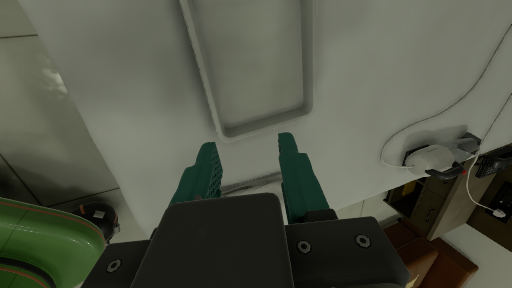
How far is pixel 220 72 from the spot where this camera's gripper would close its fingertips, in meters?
0.33

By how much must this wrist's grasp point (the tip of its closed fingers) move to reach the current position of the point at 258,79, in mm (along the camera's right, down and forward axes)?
(11, -154, 311)

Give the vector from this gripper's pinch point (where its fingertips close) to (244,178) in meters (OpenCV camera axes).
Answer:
(-0.027, 0.092, 0.430)

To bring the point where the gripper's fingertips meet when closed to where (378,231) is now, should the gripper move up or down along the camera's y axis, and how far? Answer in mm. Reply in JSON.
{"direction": "down", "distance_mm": 21}

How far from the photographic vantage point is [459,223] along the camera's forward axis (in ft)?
4.97

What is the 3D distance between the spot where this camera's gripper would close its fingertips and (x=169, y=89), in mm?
332

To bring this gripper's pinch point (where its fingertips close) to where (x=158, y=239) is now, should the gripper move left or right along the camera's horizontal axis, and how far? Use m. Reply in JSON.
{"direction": "left", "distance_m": 0.017}

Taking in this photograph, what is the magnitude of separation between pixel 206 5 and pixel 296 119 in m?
0.31

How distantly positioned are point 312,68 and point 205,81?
0.24 m

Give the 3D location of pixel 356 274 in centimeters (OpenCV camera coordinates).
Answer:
(2.7, 3.5, 5.5)

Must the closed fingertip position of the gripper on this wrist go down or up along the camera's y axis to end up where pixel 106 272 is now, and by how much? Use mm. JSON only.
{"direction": "down", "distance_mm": 34}

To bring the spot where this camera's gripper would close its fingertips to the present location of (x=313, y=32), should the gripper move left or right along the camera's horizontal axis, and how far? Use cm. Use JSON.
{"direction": "right", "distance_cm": 12.7}

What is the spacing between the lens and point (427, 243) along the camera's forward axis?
5.770 feet

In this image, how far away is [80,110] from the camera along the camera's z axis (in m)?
0.39

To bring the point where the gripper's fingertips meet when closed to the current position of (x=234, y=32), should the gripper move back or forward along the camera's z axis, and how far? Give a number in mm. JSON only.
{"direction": "forward", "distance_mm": 251}

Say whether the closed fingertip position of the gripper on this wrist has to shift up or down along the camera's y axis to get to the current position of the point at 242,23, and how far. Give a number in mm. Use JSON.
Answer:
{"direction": "up", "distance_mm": 245}

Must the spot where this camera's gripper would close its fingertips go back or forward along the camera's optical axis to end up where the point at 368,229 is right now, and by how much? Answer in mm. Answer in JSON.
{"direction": "back", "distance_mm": 93}

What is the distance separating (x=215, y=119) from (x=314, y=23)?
287 millimetres

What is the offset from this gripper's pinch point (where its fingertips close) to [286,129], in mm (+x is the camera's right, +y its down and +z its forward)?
(89, -46, 406)

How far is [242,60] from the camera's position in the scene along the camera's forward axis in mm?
439
